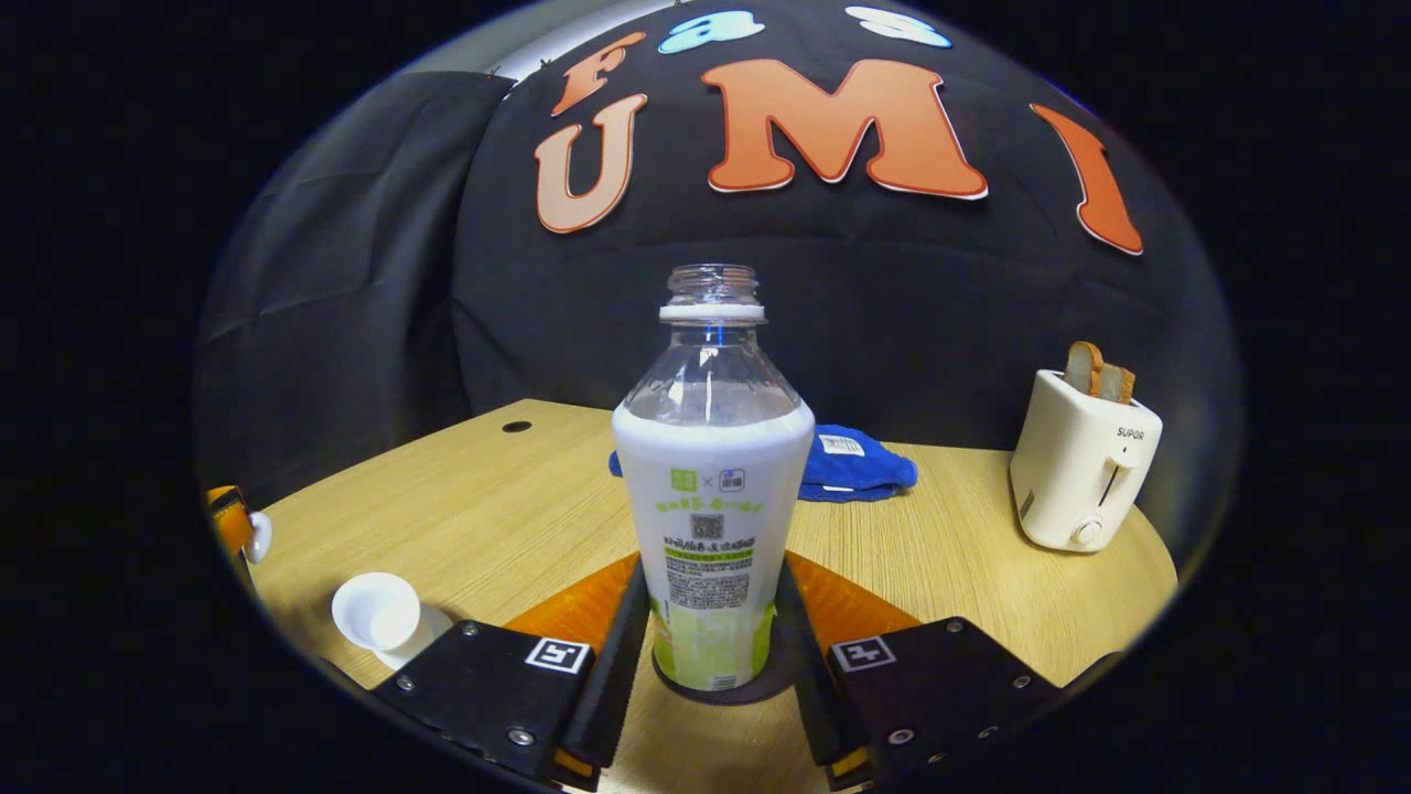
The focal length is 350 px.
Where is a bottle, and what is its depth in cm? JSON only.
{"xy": [712, 420], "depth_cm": 8.4}
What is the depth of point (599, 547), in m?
0.272
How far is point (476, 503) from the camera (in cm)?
32.6
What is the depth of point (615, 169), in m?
0.452
